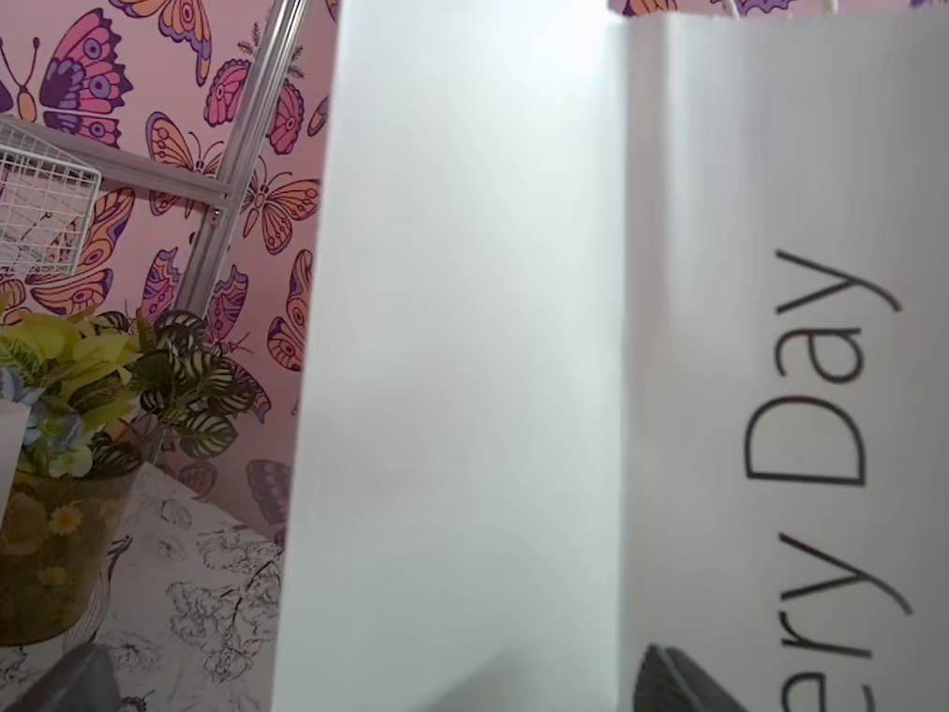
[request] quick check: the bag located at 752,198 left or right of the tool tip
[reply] Right
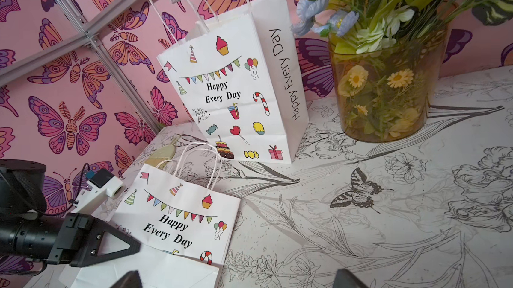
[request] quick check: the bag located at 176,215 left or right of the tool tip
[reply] Left
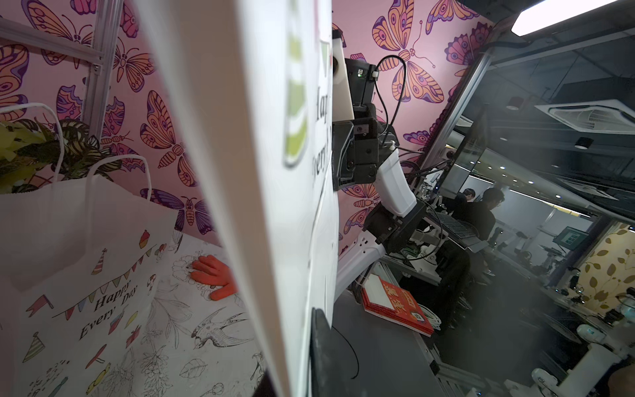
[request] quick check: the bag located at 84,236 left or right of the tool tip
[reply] Left
